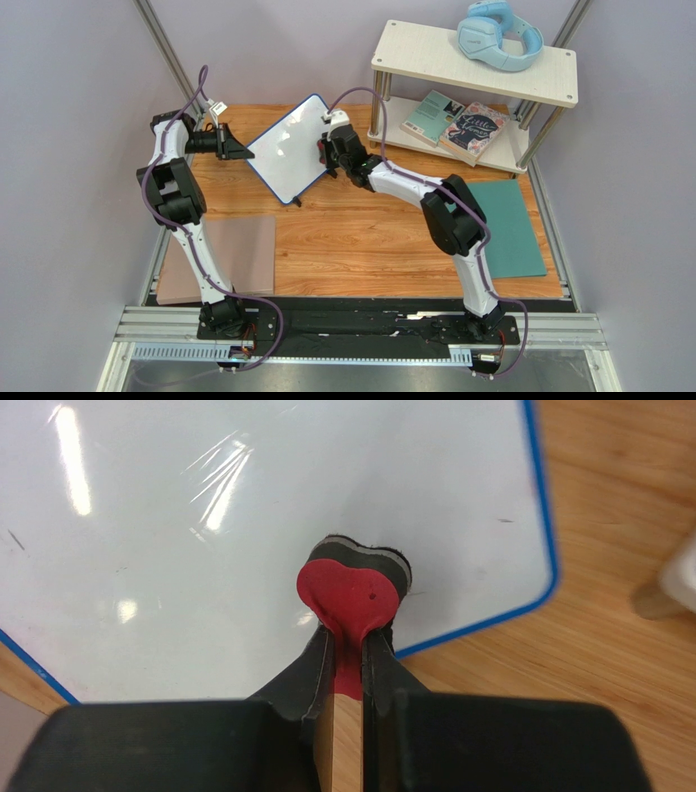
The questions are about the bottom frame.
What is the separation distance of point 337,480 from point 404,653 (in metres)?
0.115

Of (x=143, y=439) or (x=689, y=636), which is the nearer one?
(x=143, y=439)

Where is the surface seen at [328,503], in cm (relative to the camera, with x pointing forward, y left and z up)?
(18.8, 1.0, 4.8)

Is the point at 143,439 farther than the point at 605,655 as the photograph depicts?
No

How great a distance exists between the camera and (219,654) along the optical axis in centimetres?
21.3

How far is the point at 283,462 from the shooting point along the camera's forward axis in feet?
0.589

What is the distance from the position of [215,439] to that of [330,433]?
0.183 feet

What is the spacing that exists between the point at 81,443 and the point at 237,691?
6.01 inches

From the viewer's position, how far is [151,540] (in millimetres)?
190

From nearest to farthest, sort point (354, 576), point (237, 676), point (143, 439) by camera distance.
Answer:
point (354, 576) < point (143, 439) < point (237, 676)

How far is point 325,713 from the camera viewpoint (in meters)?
0.093

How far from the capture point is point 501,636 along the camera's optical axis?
23.9 cm

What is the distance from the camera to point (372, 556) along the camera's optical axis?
127 millimetres

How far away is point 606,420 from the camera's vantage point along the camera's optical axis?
264mm

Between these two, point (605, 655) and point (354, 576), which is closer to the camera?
point (354, 576)

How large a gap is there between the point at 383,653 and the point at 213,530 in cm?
12.4

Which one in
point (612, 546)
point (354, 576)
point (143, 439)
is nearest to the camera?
point (354, 576)

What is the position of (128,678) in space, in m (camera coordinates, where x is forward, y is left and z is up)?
(0.216, 0.132, -0.050)

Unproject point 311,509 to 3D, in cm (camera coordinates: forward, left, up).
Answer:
(18.9, 1.9, 4.5)

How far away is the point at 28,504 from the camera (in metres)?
0.179

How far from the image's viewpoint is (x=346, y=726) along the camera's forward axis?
24.0 cm

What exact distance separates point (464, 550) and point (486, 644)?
75 millimetres

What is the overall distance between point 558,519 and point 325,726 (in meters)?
0.237
